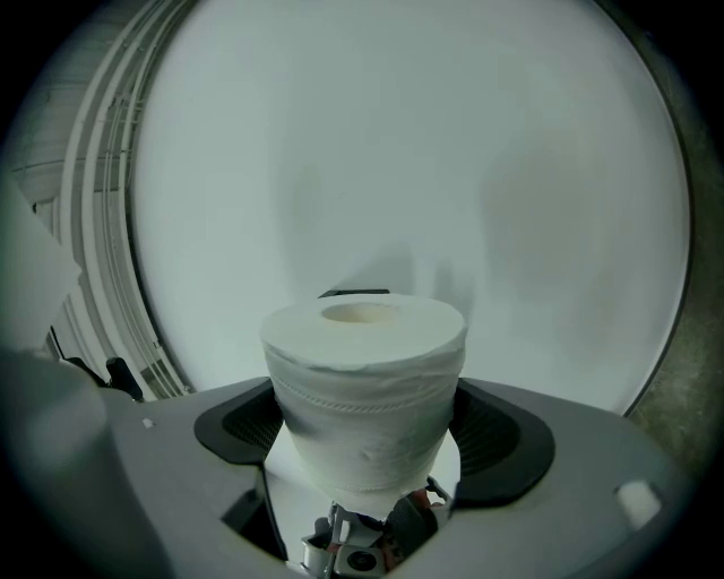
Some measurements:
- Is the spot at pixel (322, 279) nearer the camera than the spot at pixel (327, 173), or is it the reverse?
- the spot at pixel (327, 173)
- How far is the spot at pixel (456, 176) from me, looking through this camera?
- 6 inches
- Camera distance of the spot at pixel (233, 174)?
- 8 inches
